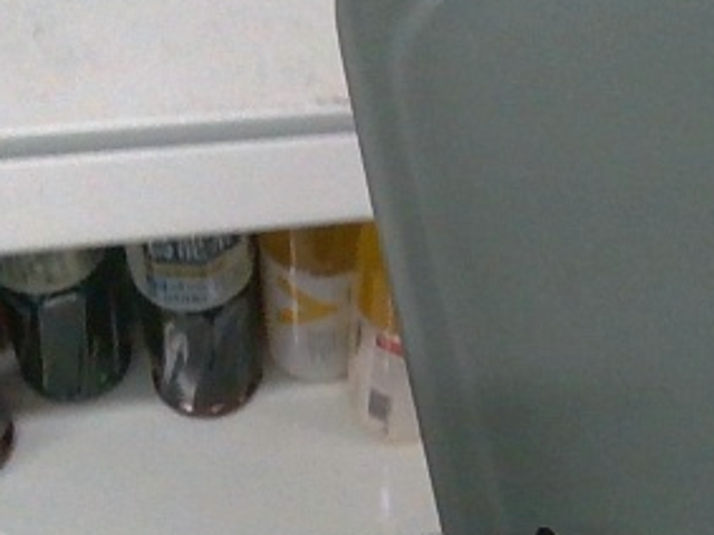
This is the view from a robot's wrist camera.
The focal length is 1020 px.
When the spot at (x=652, y=79) and the spot at (x=97, y=455) are compared by distance to the camera, the closer is the spot at (x=652, y=79).
Seen from the camera, the spot at (x=692, y=455) lies at a depth of 4.3 inches.
The spot at (x=51, y=410) is at a depth of 23.2 inches.
Between the spot at (x=692, y=455) and the spot at (x=652, y=79), the distance is 2.4 inches.
Measured point to point, the spot at (x=102, y=490) and the spot at (x=382, y=485) are 6.2 inches apart.
